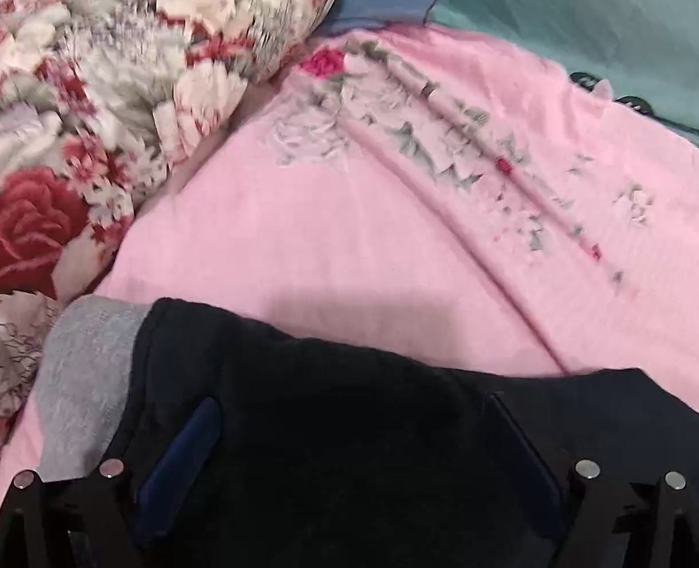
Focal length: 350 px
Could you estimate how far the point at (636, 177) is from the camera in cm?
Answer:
~25.2 centimetres
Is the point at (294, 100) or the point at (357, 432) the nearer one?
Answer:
the point at (357, 432)
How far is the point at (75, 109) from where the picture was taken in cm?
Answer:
~12.0 centimetres
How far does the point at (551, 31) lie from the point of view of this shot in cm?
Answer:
~33.4 centimetres
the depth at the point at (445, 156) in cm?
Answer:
~23.9 centimetres
